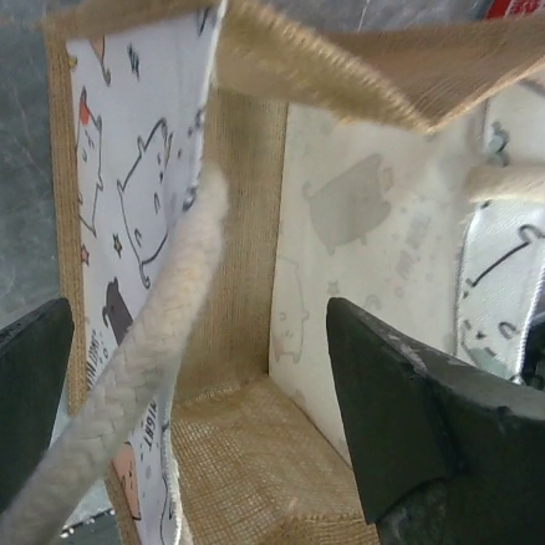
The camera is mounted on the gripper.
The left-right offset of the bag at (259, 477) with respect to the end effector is 27 mm to the right.
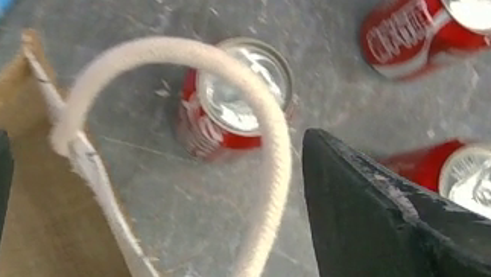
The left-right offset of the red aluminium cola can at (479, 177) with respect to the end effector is 175 mm to the right.
